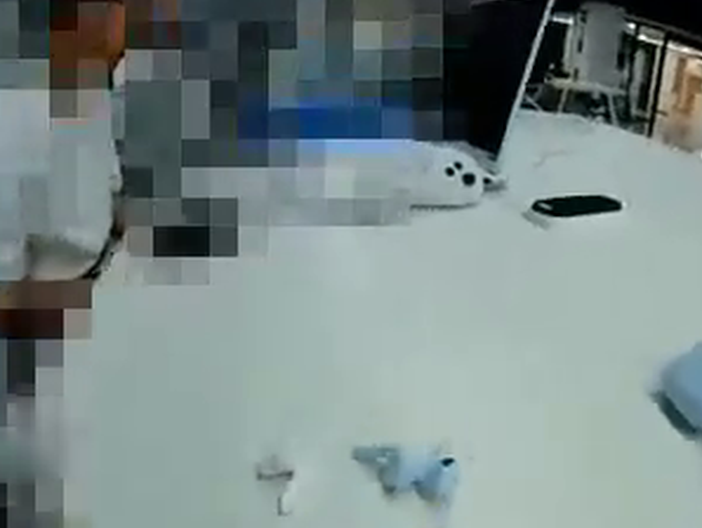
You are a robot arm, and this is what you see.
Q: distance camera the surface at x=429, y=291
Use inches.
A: 13.7 inches.
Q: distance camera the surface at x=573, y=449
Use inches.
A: 7.8 inches.
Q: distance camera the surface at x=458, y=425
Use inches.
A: 8.7 inches.
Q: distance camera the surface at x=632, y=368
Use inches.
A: 9.8 inches.
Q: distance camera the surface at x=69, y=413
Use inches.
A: 10.3 inches.
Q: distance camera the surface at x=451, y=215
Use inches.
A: 19.5 inches.
